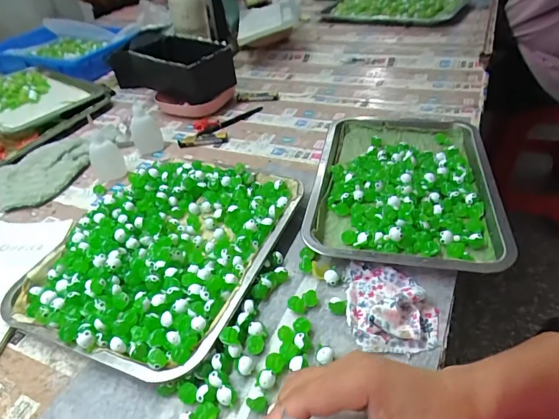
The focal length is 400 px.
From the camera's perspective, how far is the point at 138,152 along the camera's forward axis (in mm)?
646

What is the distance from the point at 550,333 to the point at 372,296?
0.14m

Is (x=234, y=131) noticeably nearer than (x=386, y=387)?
No

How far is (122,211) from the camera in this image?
1.594ft

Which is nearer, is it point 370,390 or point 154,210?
point 370,390

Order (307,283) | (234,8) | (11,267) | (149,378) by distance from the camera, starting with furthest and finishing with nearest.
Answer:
(234,8), (11,267), (307,283), (149,378)

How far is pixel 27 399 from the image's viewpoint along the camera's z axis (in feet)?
1.13

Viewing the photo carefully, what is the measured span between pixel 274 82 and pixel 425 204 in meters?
0.42

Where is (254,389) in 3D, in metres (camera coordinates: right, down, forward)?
(-0.021, 0.145, 0.323)

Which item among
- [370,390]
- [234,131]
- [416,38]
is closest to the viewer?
[370,390]

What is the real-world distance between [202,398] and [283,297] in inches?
4.79

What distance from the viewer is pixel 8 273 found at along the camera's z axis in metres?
0.46

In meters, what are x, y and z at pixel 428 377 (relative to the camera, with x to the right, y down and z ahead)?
(0.096, 0.108, 0.258)

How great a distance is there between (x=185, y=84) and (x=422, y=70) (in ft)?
1.34

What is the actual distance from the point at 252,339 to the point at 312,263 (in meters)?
0.11

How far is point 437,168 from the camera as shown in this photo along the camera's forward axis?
505 millimetres

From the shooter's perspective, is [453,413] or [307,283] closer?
[453,413]

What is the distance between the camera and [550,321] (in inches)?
42.10

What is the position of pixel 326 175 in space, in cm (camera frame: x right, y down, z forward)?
(6.1, -4.4, 52.8)

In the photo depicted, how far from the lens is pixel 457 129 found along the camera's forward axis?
559mm

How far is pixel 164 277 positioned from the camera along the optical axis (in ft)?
1.33

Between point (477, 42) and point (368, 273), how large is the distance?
0.58 meters

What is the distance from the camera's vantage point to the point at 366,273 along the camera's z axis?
1.327ft
